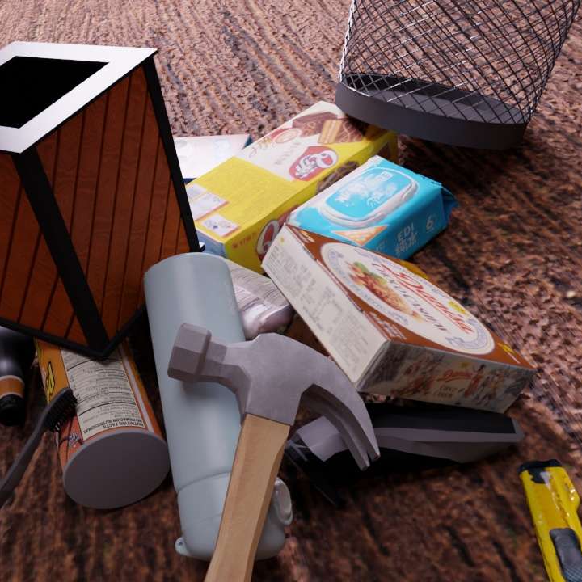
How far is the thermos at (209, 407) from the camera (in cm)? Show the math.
Opposite edges: (216, 255), (255, 558)
True size across the view ≈ 20.5 cm
Size in the image = sqrt((255 - 216)^2 + (558 - 255)^2) = 305 px
Focal length ≈ 740 px
Distance = focal length * true size / size in the image = 740 * 20.5 / 305 = 49.7 cm
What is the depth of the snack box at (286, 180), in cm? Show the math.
Opposite edges: (207, 251), (366, 122)
True size across the view ≈ 20.1 cm
Size in the image = sqrt((366 - 207)^2 + (251 - 122)^2) = 205 px
Distance = focal length * true size / size in the image = 740 * 20.1 / 205 = 72.6 cm
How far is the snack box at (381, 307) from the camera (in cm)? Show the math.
Opposite edges: (280, 230), (503, 413)
True size across the view ≈ 20.3 cm
Size in the image = sqrt((503 - 280)^2 + (413 - 230)^2) = 288 px
Distance = focal length * true size / size in the image = 740 * 20.3 / 288 = 52.2 cm
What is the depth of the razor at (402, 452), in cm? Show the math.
Opposite edges: (315, 489), (516, 420)
True size across the view ≈ 14.0 cm
Size in the image = sqrt((516 - 315)^2 + (489 - 420)^2) = 213 px
Distance = focal length * true size / size in the image = 740 * 14.0 / 213 = 48.6 cm
